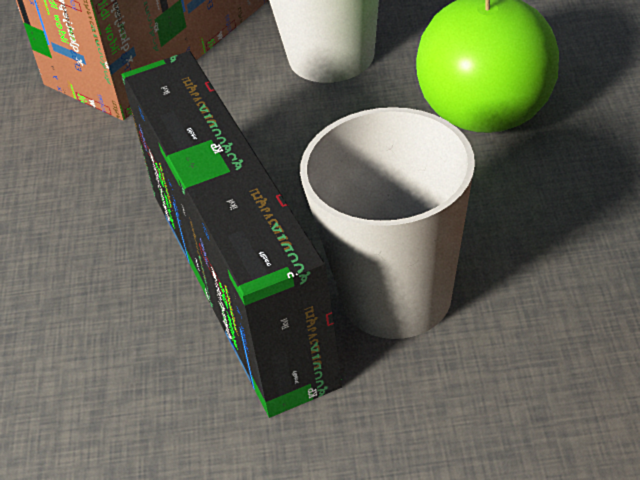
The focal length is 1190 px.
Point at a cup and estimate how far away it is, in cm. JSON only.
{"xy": [384, 184], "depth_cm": 58.5}
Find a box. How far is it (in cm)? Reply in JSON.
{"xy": [236, 234], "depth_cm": 51.6}
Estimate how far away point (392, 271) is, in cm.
53.4
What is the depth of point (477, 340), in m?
0.57
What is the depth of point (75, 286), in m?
0.62
